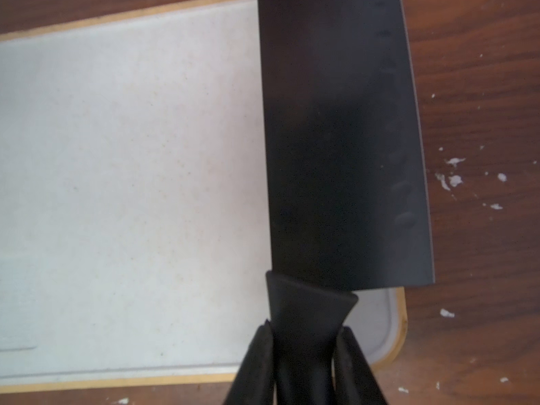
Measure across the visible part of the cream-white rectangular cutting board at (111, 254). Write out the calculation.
Real size: about 21.4 cm
Endpoints: (99, 18), (118, 384)
Size in pixels = sqrt((118 - 99)^2 + (384 - 18)^2) = 366 px
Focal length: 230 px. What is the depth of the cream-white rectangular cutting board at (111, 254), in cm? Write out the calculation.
Depth = focal length * real size / size in pixels = 230 * 21.4 / 366 = 13.4 cm
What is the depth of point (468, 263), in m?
0.124
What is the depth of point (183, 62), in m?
0.143
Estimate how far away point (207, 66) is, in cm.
14.1
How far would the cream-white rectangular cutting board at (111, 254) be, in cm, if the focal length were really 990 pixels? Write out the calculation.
Depth = focal length * real size / size in pixels = 990 * 21.4 / 366 = 57.9 cm
